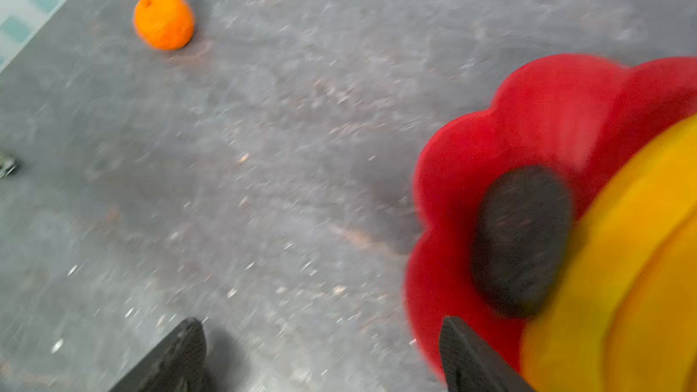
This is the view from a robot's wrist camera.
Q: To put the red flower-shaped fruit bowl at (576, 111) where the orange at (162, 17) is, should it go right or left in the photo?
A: left
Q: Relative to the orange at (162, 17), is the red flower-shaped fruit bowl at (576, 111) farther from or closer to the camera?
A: closer
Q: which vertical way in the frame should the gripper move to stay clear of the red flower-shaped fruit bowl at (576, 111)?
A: down
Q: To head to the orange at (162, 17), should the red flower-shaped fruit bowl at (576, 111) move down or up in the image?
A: up
